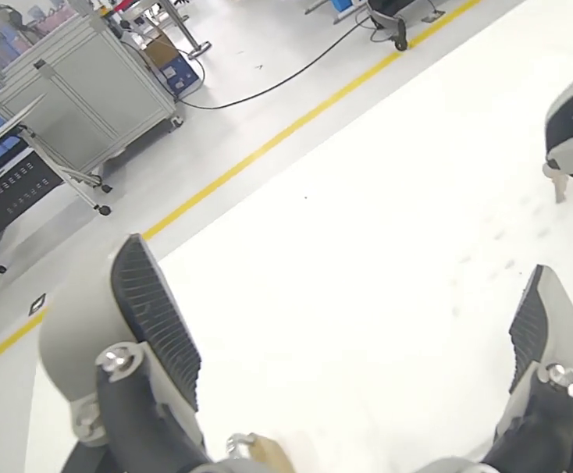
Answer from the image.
the spot at pixel (400,68) behind the small silver key at (558,191) (depth): 1.71 meters
the spot at pixel (176,139) depth estimate: 3.04 meters
distance the spot at pixel (176,139) to the small silver key at (558,191): 3.05 meters
the spot at pixel (108,50) distance to camera: 2.86 meters
distance from camera to the spot at pixel (439,3): 2.21 meters
